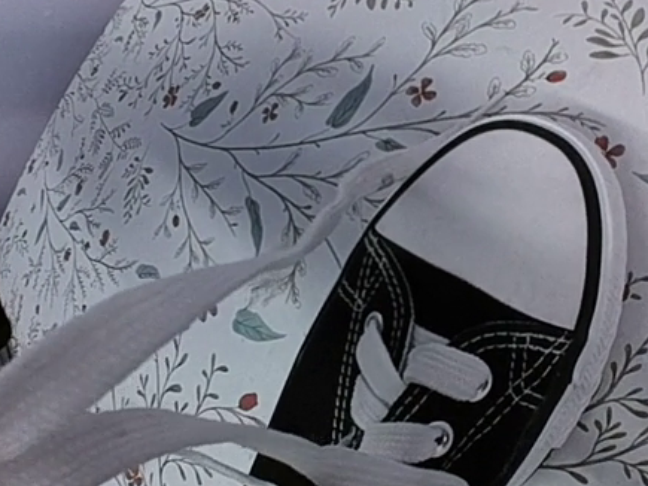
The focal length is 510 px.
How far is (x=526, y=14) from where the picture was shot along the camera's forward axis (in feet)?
0.617

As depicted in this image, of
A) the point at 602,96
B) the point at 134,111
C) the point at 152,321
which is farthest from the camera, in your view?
the point at 134,111

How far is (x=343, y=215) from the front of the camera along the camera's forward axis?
21.0cm

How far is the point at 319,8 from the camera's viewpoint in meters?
0.267

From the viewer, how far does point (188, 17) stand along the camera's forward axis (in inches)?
14.21

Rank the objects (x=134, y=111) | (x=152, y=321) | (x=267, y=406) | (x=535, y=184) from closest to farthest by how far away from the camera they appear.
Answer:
(x=152, y=321)
(x=535, y=184)
(x=267, y=406)
(x=134, y=111)

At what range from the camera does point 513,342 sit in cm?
11.5

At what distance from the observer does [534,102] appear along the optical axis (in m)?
0.175

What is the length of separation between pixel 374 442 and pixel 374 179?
0.382ft

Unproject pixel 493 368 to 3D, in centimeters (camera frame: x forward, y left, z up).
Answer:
(11.6, -4.1, -3.1)

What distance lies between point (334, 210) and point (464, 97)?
7.1cm

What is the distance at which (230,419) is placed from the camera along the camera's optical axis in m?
0.213

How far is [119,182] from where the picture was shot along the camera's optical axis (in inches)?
13.21

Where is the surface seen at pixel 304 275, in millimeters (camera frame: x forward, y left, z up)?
(213, 8, -13)

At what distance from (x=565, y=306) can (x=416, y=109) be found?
0.118 meters

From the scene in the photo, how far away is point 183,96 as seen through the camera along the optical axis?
12.60 inches

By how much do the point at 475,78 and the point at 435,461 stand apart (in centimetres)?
14.8

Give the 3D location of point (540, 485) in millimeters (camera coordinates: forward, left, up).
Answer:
(134, -65, -75)

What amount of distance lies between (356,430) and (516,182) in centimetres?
7.9

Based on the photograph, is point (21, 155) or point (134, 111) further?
point (21, 155)

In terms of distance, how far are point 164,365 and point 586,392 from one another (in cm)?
20.3

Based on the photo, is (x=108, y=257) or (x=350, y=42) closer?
(x=350, y=42)

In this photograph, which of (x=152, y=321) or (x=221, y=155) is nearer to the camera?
(x=152, y=321)
